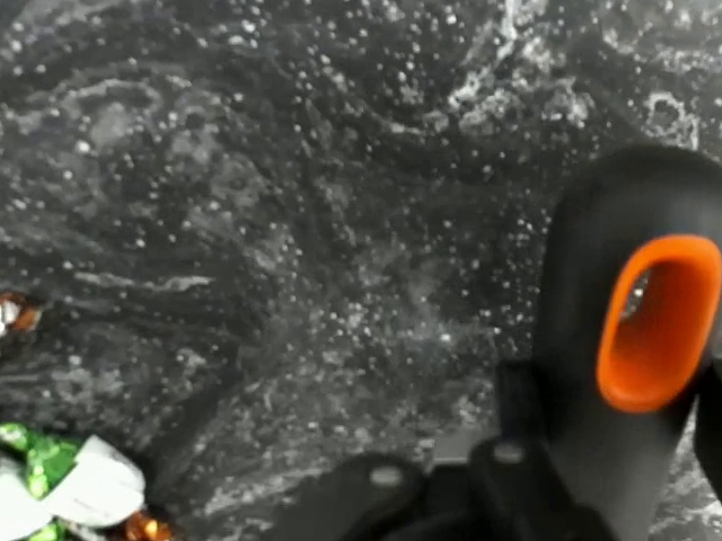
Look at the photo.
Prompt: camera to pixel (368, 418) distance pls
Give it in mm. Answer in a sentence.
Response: The distance from the camera to pixel (368, 418) is 214 mm.

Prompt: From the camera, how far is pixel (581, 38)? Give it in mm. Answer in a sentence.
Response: The depth at pixel (581, 38) is 173 mm.

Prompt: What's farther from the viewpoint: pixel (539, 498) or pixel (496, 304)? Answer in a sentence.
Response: Of pixel (539, 498) and pixel (496, 304), the camera is farther from pixel (496, 304).

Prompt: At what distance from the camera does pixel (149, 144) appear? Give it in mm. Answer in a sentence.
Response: From the lens, pixel (149, 144) is about 181 mm away.

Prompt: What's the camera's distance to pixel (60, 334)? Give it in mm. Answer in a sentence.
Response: Pixel (60, 334) has a depth from the camera of 199 mm.

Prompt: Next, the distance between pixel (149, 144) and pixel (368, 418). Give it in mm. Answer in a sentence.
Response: The estimated distance from pixel (368, 418) to pixel (149, 144) is 85 mm.

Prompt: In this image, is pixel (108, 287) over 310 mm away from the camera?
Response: No.

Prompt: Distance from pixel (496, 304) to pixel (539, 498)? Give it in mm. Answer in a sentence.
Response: Measured point to point, pixel (539, 498) and pixel (496, 304) are 97 mm apart.

